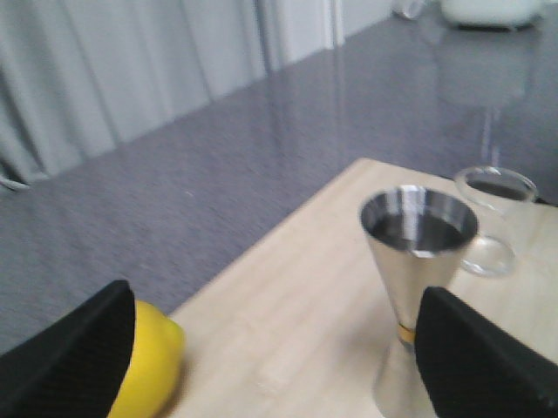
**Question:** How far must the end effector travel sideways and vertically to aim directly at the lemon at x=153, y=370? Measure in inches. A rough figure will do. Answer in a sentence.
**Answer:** Before approaching the lemon at x=153, y=370, the arm must first move 2 inches left and 3 inches down.

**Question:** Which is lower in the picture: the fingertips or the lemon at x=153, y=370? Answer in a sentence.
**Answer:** The lemon at x=153, y=370 is lower in the picture.

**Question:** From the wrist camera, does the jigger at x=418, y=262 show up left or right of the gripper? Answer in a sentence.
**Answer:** The jigger at x=418, y=262 lies to the gripper's right.

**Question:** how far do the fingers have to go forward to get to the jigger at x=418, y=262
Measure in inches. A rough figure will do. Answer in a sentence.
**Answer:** Moving straight along its axis, the tool tip reaches the level of the jigger at x=418, y=262 after 2 inches.

